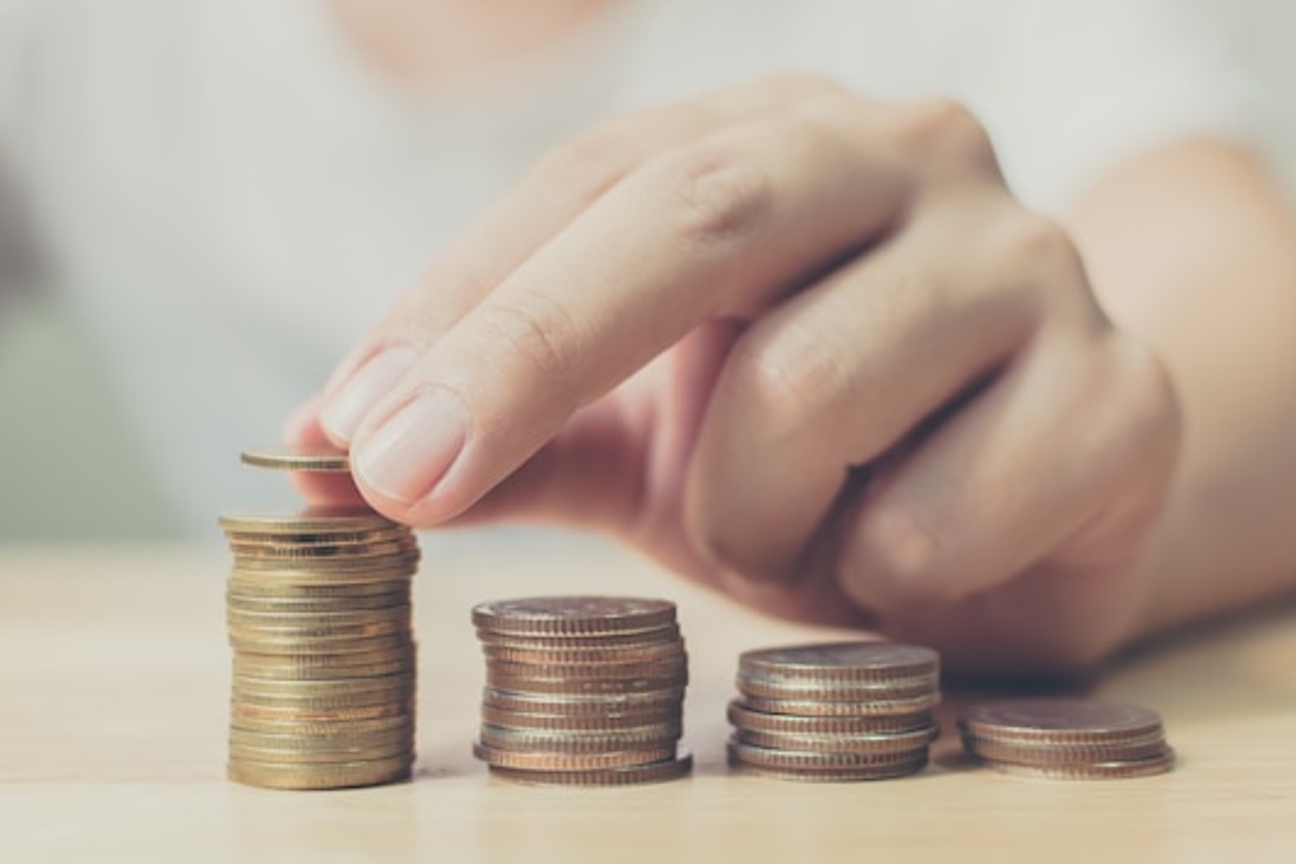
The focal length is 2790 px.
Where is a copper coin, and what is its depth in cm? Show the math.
Position in the image: (601, 774)
Endpoints: (491, 774), (691, 770)
Apparent size = √((691 − 491)² + (774 − 770)²) = 200 px
Real size ≈ 2.4 cm
Distance from the camera = focal length × real size / apparent size = 2790 × 2.4 / 200 = 33.5 cm
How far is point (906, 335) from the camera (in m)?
0.360
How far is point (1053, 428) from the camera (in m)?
0.368
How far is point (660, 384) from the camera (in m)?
0.411
